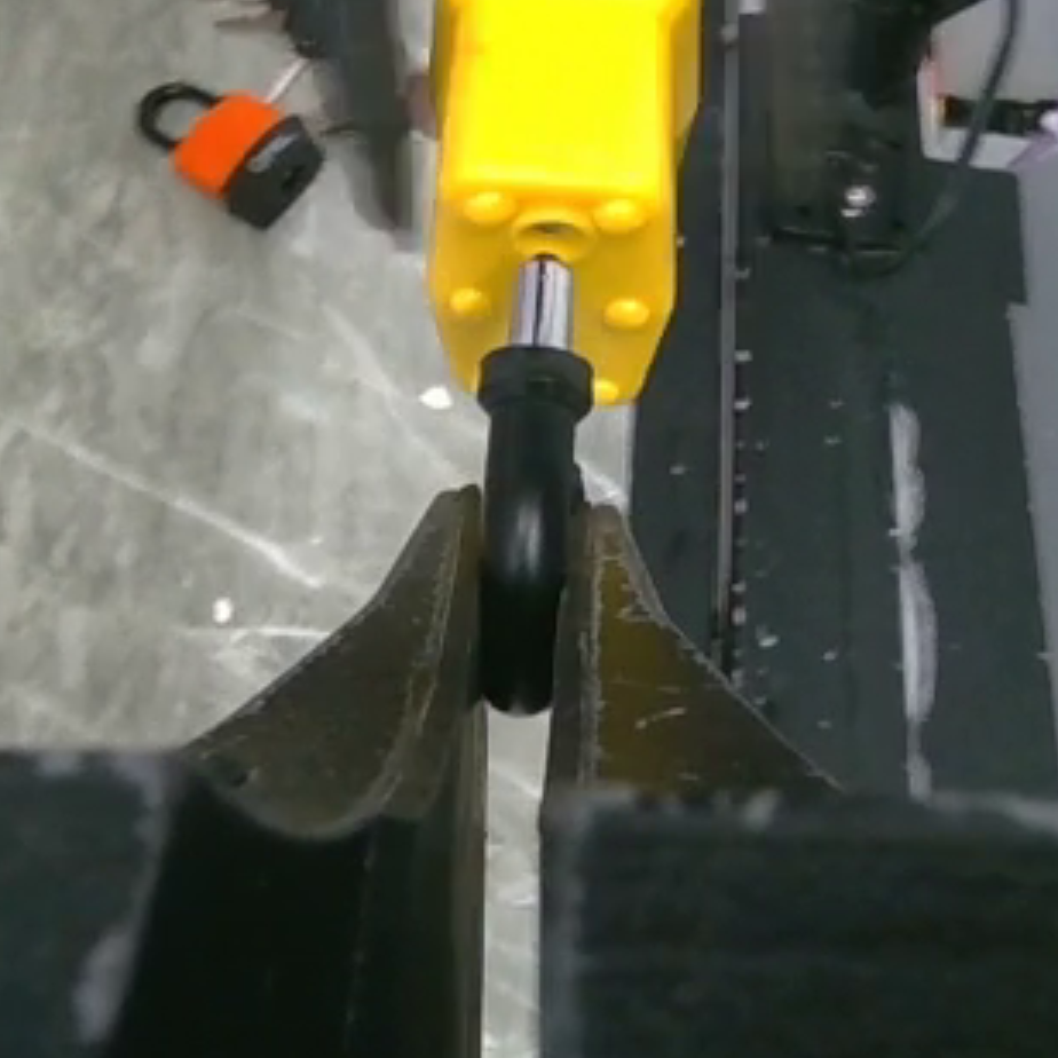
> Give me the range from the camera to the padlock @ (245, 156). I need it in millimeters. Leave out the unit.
499
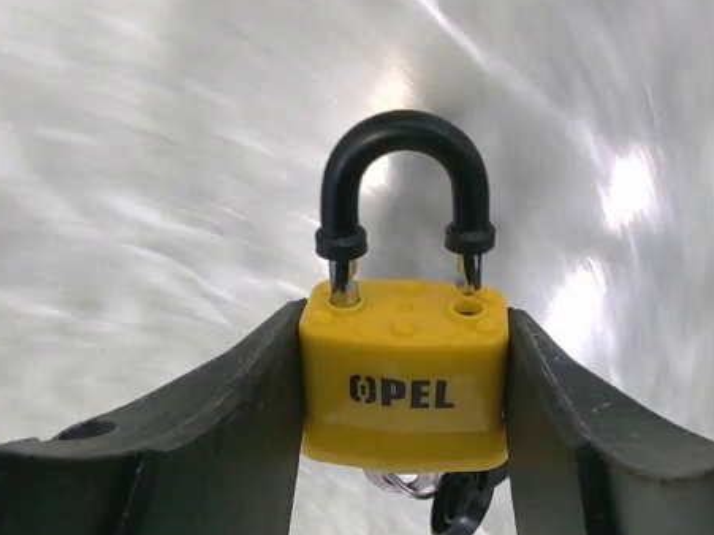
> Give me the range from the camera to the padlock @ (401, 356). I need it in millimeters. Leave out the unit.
127
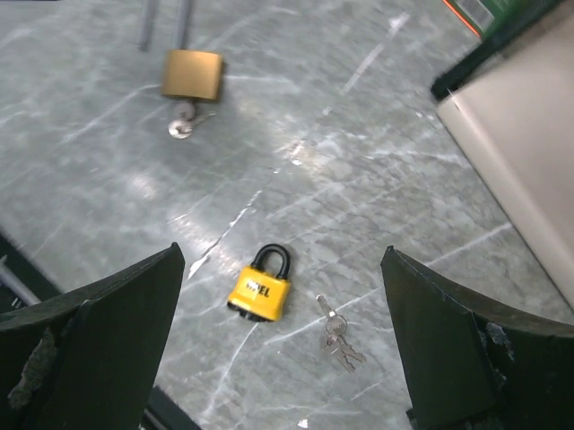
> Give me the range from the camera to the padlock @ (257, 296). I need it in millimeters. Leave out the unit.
306
